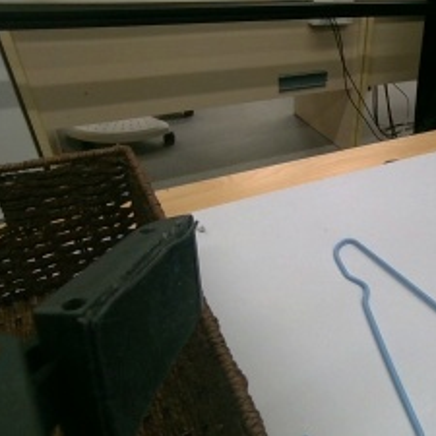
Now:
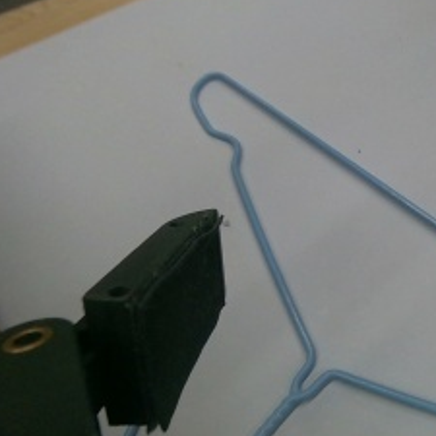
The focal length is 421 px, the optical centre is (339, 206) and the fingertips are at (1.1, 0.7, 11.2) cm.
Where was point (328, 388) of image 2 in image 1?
out of view
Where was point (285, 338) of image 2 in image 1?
[401, 423]
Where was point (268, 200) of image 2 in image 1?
[388, 327]
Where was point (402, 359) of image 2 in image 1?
out of view
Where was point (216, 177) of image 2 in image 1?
[350, 306]
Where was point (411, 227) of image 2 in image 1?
out of view
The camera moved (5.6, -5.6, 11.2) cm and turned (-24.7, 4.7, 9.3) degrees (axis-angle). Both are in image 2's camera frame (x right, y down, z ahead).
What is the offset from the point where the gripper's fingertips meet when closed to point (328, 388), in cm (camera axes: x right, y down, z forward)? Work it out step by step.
Same point in image 1: out of view, so can't triangulate
Depth ~ 19.3 cm
Right of the camera = (x - centre x) * depth / focal length = (328 - 339) * 19.3 / 421 = -0.5 cm
Down from the camera = (y - centre y) * depth / focal length = (388 - 206) * 19.3 / 421 = 8.3 cm
From the fingertips = (right, down, depth) - fingertips = (-0.5, 8.3, 19.3) - (1.1, 0.7, 11.2) = (-1.6, 7.6, 8.1) cm
Between the fingers? no
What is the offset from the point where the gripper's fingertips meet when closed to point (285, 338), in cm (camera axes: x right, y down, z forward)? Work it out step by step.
Same point in image 1: (401, 423)
Lens distortion: small
With the camera's turn undone = (401, 423) rotated by (24.7, -4.7, -9.3) degrees = (377, 216)
Shift in y = 216 - 338 = -122 px
Pixels from centre = 216 - 206 = 10 px
Depth = (focal length * move down - pixels from centre * move ahead) / shift = (421 * (-5.6) - 10 * 11.2) / (-122) = (-2357.6 - 112) / (-122) = -2469.6 / (-122) = 20.2 cm
Right of the camera = (x - centre x) * depth / focal length = (285 - 339) * 20.2 / 421 = -2.6 cm
Down from the camera = (y - centre y) * depth / focal length = (338 - 206) * 20.2 / 421 = 6.3 cm
From the fingertips = (right, down, depth) - fingertips = (-2.6, 6.3, 20.2) - (1.1, 0.7, 11.2) = (-3.7, 5.6, 9.0) cm
Between the fingers? no
